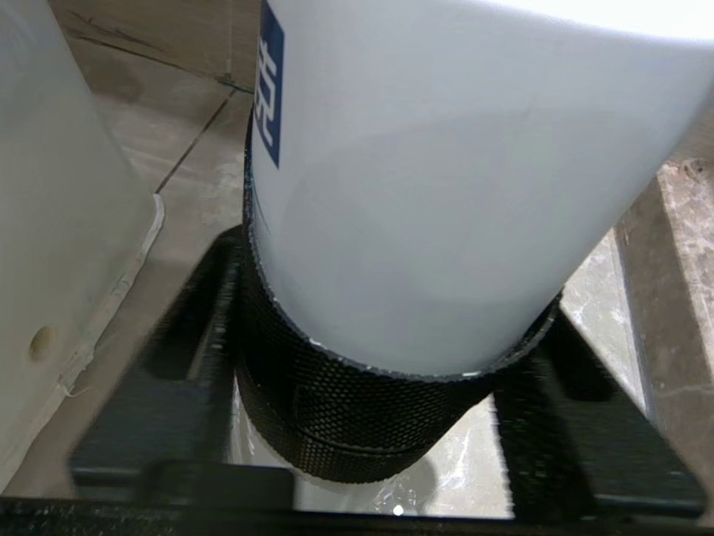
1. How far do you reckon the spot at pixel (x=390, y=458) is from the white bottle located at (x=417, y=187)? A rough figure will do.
It's about 6 centimetres.
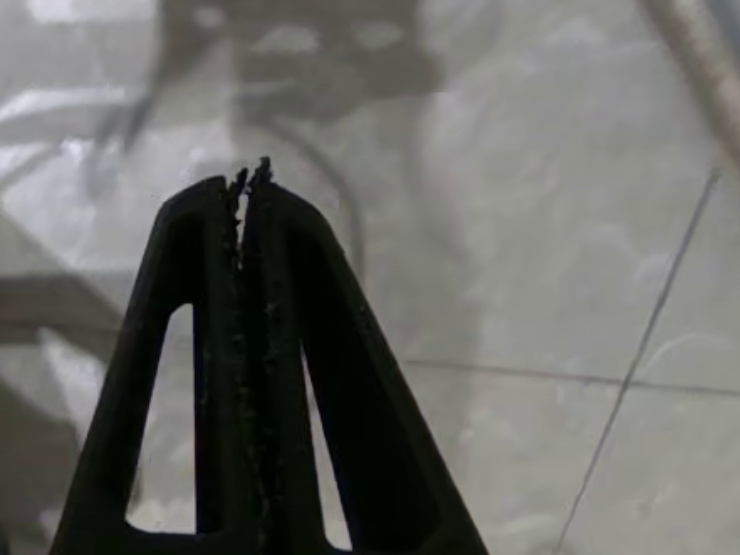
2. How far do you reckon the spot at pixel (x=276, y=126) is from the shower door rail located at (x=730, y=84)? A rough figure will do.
It's about 23 centimetres.
